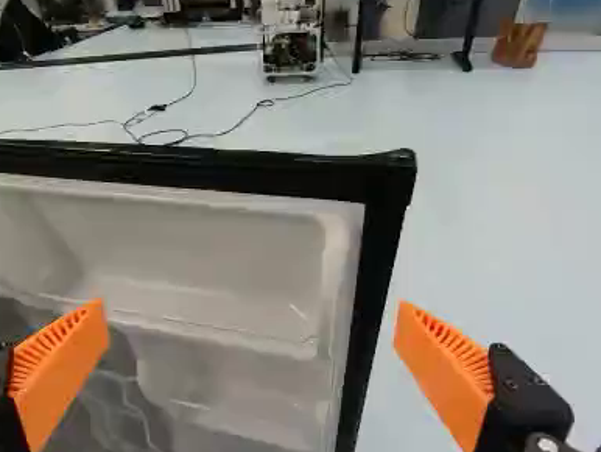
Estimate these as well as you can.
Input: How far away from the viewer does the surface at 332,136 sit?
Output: 2.30 metres.
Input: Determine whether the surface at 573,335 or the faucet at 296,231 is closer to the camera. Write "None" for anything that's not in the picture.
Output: None
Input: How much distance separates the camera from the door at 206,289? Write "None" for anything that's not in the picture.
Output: 0.41 metres.
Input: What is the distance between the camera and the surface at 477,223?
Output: 1.62 metres.
